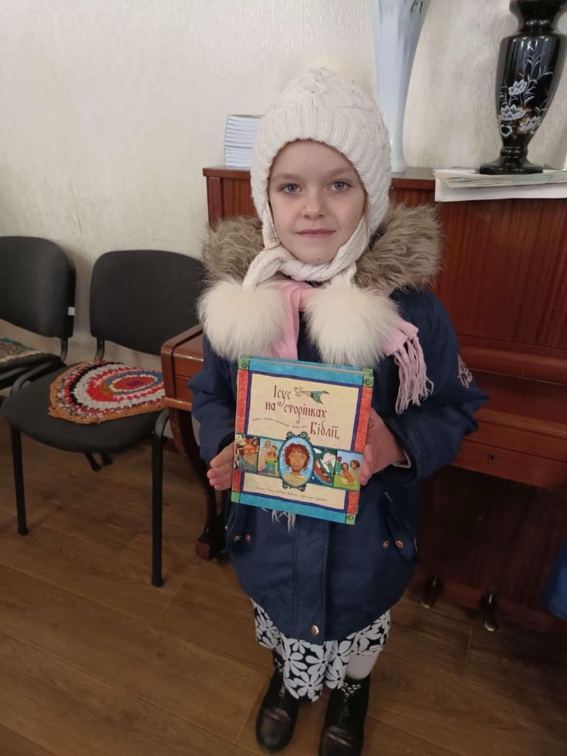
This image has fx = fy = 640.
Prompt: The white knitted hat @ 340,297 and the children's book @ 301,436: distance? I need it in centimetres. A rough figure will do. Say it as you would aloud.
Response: twenty-one centimetres

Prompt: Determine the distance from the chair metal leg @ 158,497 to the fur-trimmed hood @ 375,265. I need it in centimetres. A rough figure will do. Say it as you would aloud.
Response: ninety-nine centimetres

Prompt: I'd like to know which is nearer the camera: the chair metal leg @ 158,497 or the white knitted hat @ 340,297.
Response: the white knitted hat

